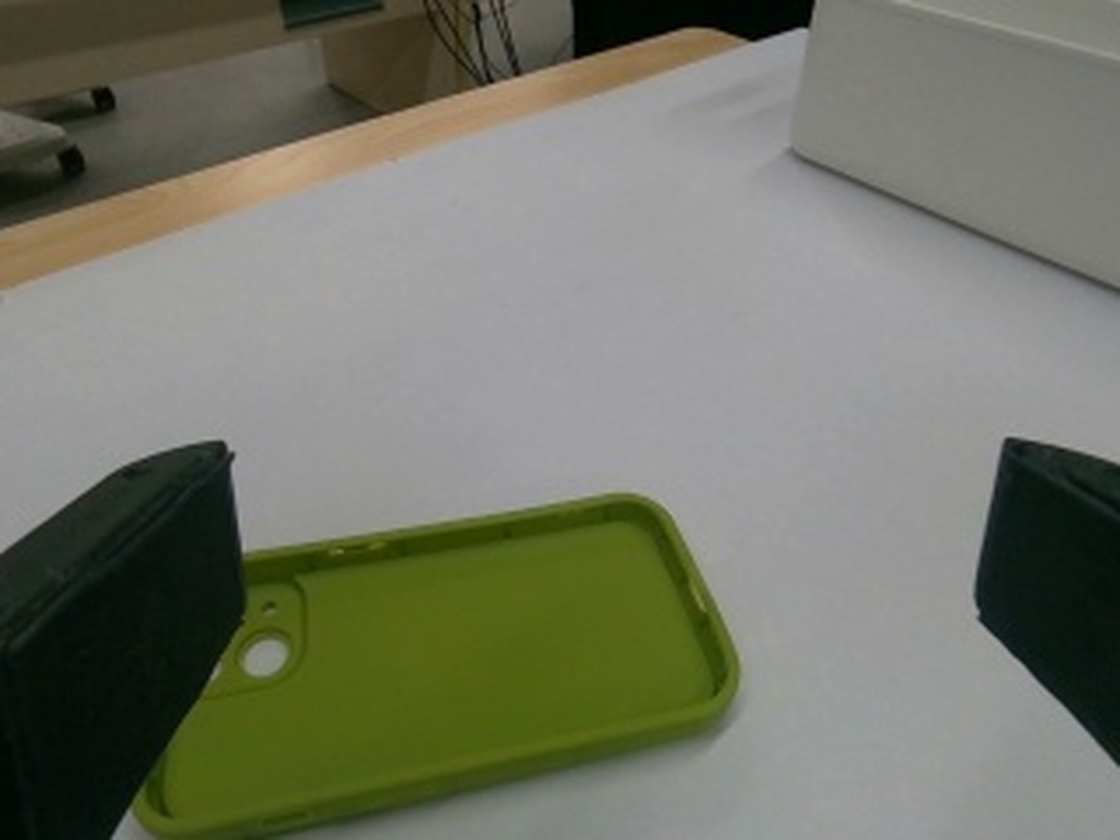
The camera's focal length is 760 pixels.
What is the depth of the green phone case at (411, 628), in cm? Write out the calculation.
Real size ≈ 7.7 cm
Opposite edges: (389, 533), (449, 792)
Apparent size = √((449 − 389)² + (792 − 533)²) = 266 px
Distance = focal length × real size ÷ apparent size = 760 × 7.7 ÷ 266 = 22.0 cm
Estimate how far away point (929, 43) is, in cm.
35.8
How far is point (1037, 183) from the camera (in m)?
0.352
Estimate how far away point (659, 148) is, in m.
0.453
